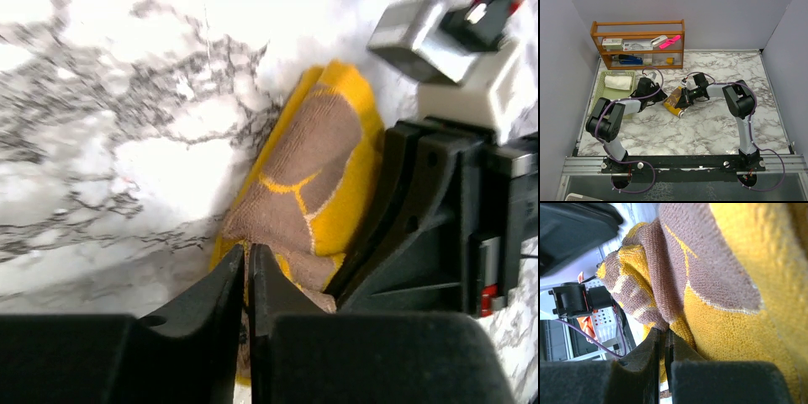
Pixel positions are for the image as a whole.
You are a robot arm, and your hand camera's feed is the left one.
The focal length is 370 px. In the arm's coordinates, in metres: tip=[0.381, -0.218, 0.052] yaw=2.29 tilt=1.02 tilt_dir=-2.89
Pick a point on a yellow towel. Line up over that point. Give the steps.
Yellow towel: pixel (325, 169)
Spot straight below the gripper: (207, 244)
Gap right in the image ≈ 0.058 m
Gap up in the image ≈ 0.038 m
Image right, in the arm's axes = (cos(yaw), sin(yaw)) = (cos(2.29), sin(2.29)) = (-0.659, 0.752)
Image up, in the arm's axes = (-sin(yaw), cos(yaw)) = (-0.752, -0.659)
Move = gap right * image right + gap up * image up = 0.058 * (-0.659, 0.752) + 0.038 * (-0.752, -0.659) = (-0.067, 0.019) m
New position = tip + move = (0.381, -0.218) + (-0.067, 0.019) = (0.314, -0.199) m
Length of the move = sqrt((-0.067)^2 + 0.019^2) = 0.070 m
Lined up before the move (within 0.02 m)? 0.070 >= 0.02, so no
